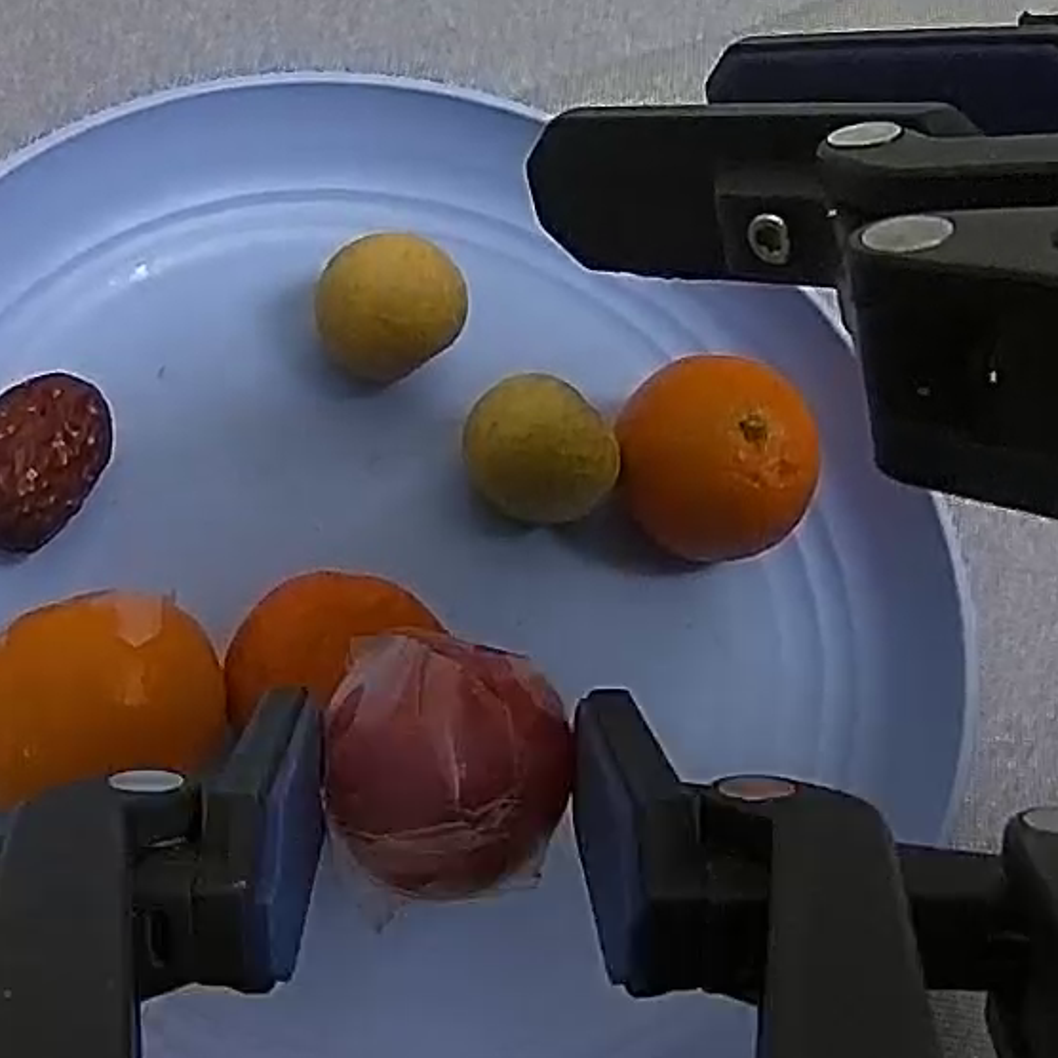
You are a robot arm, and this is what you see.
**Question:** If the robot finishes with the red fruit at (440, 743) and moves on to the orange at (714, 434), is its sideways motion in the image to the right or left?
**Answer:** right

**Question:** Suppose the orange at (714, 434) gets packed so it sits right over the red fruit at (440, 743). In the photo, does the orange at (714, 434) move right or left?
**Answer:** left

**Question:** With two side-by-side cameras at this spot, which would have the smaller pixel offset between views: the red fruit at (440, 743) or the orange at (714, 434)?
**Answer:** the orange

**Question:** If the wrist turned the camera toward the light blue plate at (143, 254), would it be turning right or left?
**Answer:** left

